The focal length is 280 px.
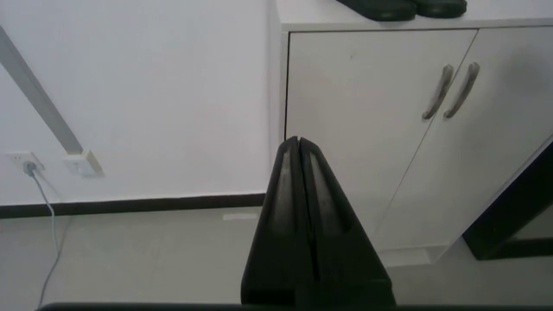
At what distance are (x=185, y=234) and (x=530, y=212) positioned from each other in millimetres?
915

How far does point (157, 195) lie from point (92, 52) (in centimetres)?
45.7

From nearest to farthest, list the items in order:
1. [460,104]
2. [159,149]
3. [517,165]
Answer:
[460,104] < [517,165] < [159,149]

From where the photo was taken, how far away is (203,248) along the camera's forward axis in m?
0.855

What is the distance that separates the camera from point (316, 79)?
1.176 ft

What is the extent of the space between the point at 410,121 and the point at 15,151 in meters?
0.924

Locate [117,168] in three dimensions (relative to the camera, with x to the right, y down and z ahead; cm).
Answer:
(-44.2, 2.8, 79.0)

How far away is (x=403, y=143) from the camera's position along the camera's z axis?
459 mm

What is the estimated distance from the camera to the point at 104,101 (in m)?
0.646

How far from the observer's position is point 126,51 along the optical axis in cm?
57.4

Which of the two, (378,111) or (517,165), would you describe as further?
(517,165)

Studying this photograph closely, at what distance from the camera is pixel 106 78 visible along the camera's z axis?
23.96 inches

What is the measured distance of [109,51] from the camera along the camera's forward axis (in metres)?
0.572

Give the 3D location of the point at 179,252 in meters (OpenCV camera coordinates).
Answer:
(-0.288, 0.284, 0.843)

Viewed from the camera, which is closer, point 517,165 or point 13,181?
point 517,165

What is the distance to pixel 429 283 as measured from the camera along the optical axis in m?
0.815

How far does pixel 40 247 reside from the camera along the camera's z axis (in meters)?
0.840

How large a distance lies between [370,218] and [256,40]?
0.452m

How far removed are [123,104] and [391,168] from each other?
1.961 feet

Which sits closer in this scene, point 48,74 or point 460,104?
point 460,104

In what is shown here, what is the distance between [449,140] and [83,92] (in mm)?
745

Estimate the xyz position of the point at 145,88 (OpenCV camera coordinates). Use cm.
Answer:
(-29.2, -15.6, 63.3)

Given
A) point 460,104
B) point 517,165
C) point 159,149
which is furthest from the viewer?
point 159,149
